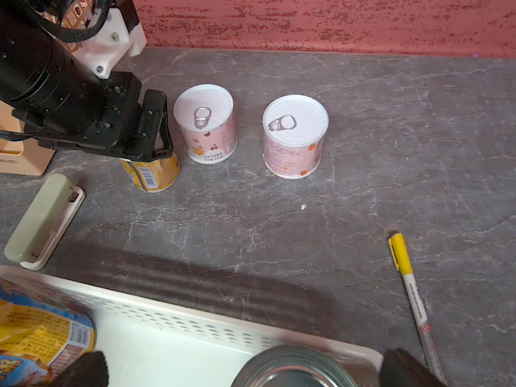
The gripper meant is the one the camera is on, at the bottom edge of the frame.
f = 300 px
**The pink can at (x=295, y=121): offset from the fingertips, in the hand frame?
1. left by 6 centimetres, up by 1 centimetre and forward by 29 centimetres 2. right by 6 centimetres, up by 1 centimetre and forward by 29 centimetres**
2

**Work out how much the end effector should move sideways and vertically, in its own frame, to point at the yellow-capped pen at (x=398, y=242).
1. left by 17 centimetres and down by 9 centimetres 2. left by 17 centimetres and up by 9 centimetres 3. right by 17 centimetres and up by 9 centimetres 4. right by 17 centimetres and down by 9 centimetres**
4

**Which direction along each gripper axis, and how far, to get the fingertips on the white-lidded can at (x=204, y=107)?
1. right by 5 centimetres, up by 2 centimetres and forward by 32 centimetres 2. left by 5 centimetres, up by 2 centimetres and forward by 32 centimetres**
2

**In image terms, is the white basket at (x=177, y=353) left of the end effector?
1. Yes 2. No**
1

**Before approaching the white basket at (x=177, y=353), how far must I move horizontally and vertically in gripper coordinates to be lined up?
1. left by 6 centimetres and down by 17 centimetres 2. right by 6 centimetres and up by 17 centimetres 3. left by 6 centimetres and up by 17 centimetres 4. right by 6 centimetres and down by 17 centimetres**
1

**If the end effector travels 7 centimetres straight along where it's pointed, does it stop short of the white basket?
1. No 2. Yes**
2

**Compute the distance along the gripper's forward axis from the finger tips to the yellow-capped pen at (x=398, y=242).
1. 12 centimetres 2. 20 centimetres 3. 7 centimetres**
2

